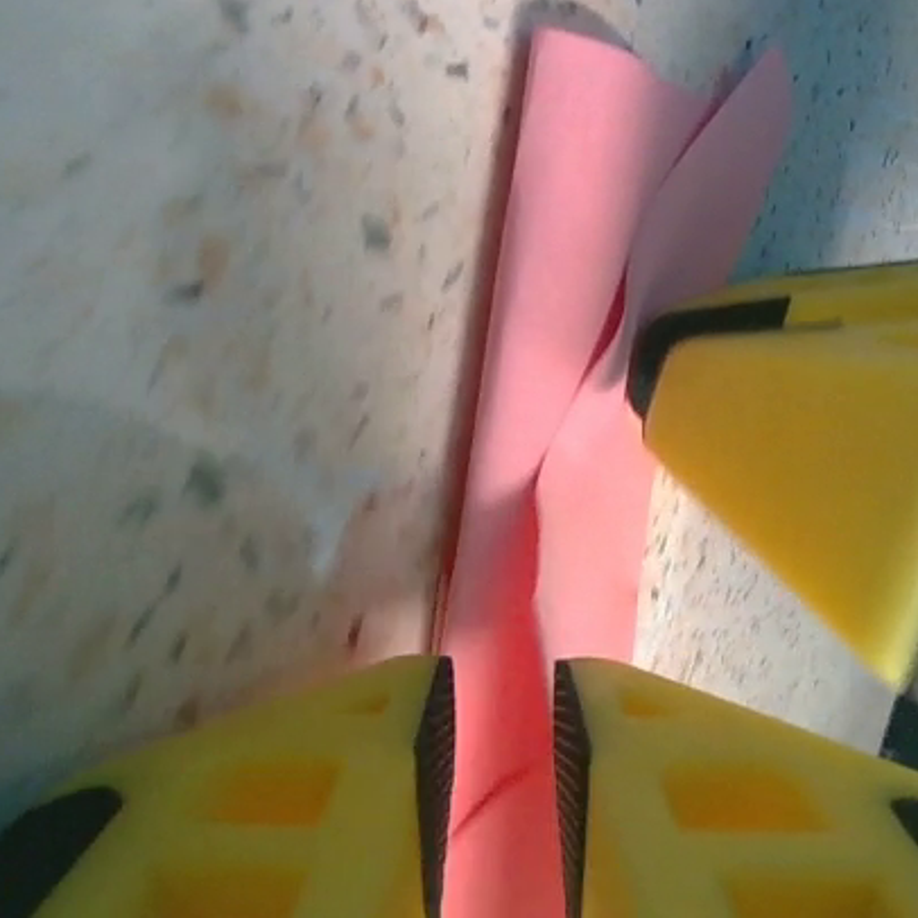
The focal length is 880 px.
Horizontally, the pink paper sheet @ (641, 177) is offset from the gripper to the right.
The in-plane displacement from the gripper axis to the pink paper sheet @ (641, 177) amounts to 0.7 inches to the right and 1.7 inches up.
